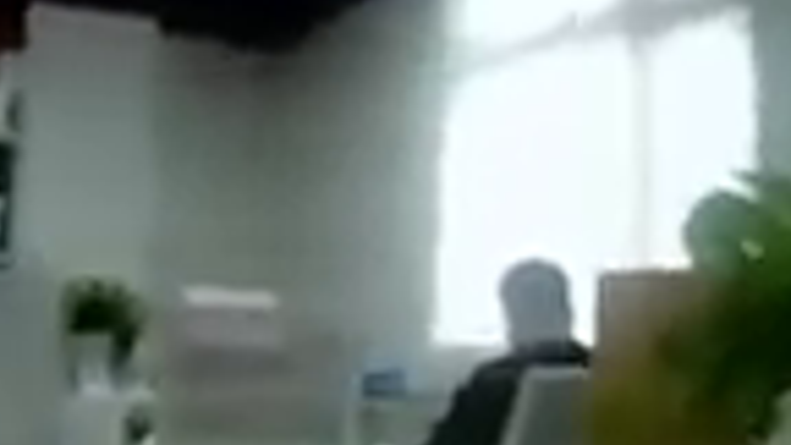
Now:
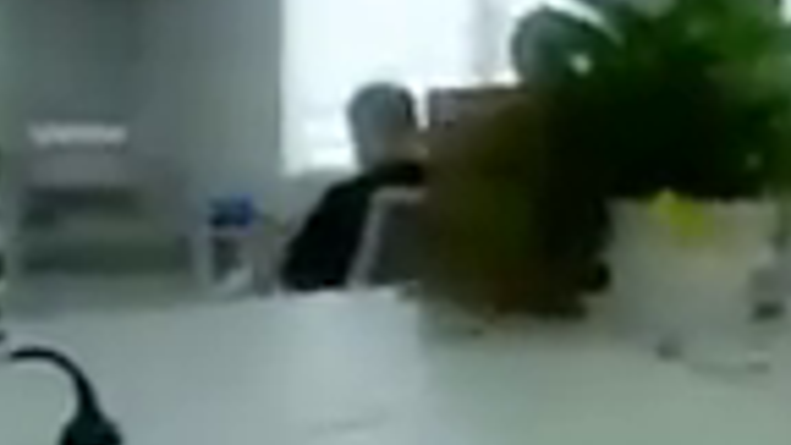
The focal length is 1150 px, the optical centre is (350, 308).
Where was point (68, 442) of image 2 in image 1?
out of view
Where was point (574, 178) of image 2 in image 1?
[744, 366]
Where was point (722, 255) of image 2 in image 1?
out of view
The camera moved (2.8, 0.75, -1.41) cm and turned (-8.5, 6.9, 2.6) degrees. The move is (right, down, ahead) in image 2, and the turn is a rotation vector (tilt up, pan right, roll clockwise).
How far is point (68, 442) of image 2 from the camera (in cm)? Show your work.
In image 1: out of view, so can't triangulate
Depth ≈ 63.3 cm
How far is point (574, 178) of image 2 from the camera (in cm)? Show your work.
In image 1: (744, 366)
Lens distortion: too large to triangulate
Depth ≈ 114.1 cm
